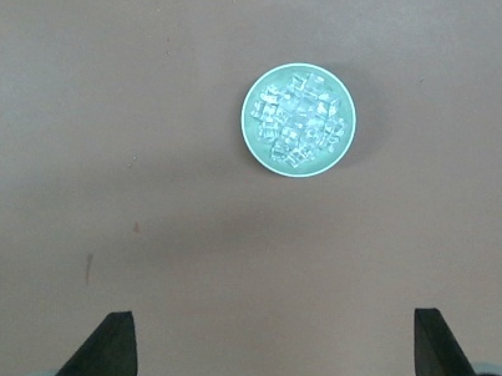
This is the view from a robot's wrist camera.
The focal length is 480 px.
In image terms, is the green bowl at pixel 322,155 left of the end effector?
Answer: No.
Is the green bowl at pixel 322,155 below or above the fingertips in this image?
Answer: Above.
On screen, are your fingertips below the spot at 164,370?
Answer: No.
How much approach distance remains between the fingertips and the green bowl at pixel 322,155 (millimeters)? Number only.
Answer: 431
